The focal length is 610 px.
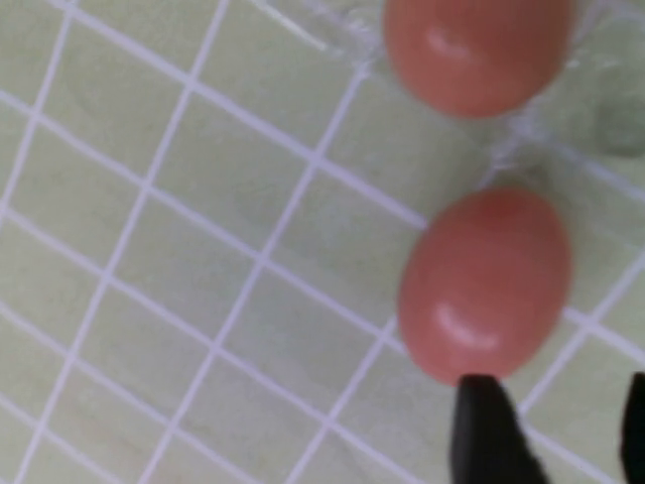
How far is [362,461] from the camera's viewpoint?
220mm

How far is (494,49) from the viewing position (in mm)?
132

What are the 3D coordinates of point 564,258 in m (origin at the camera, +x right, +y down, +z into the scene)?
(0.062, 0.001, 0.157)

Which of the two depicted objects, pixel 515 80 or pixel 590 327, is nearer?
pixel 515 80

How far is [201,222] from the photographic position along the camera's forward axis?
214 millimetres

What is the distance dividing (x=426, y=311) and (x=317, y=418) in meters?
0.080

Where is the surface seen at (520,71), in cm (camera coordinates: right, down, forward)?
(4.3, -4.0, 13.4)

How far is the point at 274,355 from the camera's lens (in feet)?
0.719

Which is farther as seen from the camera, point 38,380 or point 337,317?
point 38,380

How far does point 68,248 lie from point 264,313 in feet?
0.261

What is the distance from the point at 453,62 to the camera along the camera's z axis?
135 millimetres

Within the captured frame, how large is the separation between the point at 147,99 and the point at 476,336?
0.133 meters

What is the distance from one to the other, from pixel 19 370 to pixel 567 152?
0.221 metres

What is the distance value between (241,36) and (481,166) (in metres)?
0.086

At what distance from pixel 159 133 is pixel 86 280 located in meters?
0.065

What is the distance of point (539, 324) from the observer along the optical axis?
0.155 m

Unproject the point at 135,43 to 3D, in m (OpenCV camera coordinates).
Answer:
(-0.061, -0.070, 0.205)

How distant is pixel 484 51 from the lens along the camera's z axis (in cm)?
13.2

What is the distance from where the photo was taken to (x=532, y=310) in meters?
0.153

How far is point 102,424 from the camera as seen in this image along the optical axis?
0.247 meters

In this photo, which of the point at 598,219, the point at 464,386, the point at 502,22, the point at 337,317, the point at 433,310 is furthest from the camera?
the point at 337,317

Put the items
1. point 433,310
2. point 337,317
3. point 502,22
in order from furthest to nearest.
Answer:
1. point 337,317
2. point 433,310
3. point 502,22

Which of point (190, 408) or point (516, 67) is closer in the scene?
point (516, 67)
